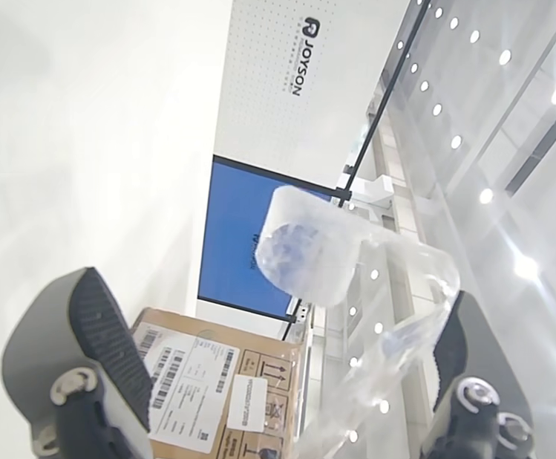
Can you measure the surface at (462,203) to the surface at (168,134)? Answer: About 6804 millimetres
Estimate how far from the lens the surface at (168,134) is. Answer: About 298 millimetres
How far into the scene is the surface at (462,203), counting from the camera? Answer: About 6231 millimetres
